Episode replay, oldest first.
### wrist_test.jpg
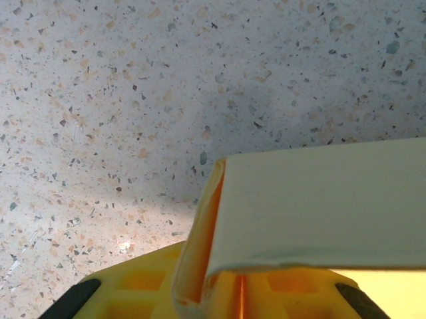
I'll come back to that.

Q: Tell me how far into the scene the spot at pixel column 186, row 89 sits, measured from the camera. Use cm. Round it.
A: 11 centimetres.
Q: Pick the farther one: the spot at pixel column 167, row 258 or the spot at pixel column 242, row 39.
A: The more distant is the spot at pixel column 242, row 39.
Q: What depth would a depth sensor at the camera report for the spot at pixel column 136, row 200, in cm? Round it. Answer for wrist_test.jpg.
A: It's about 12 centimetres away.
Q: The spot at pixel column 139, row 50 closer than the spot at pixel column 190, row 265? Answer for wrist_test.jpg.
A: Nope
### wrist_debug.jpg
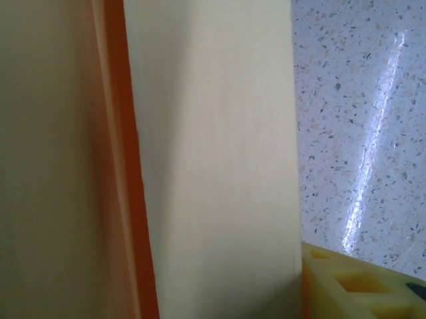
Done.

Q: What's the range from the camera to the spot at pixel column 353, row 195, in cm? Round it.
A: It's about 16 centimetres away.
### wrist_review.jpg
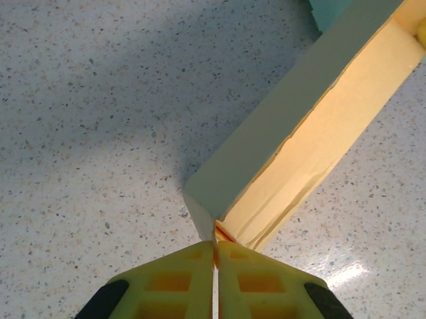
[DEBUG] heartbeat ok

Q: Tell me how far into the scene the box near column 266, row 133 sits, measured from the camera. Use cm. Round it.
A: Maybe 11 centimetres.
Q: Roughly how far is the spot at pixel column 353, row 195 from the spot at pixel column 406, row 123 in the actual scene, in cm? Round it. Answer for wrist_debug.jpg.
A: My estimate is 5 centimetres.
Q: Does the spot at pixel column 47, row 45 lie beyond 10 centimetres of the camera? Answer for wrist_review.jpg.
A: Yep
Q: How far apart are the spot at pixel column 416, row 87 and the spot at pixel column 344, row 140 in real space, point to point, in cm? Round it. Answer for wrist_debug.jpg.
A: About 5 centimetres.
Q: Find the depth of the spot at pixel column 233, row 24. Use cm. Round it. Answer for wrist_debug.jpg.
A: That's 6 centimetres.
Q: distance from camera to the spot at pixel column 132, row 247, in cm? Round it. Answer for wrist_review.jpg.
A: Roughly 22 centimetres.
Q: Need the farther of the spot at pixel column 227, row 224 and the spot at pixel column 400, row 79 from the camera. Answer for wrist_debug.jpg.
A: Looks like the spot at pixel column 400, row 79.
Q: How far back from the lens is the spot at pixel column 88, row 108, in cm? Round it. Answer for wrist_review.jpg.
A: Estimated at 22 centimetres.
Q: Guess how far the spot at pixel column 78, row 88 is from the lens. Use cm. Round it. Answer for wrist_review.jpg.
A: Roughly 22 centimetres from the viewpoint.
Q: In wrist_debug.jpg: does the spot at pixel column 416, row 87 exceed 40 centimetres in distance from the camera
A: Nope
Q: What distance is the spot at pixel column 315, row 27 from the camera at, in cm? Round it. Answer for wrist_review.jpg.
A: Around 24 centimetres.
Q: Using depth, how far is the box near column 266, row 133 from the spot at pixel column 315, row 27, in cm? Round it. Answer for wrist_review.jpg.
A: The distance is about 19 centimetres.
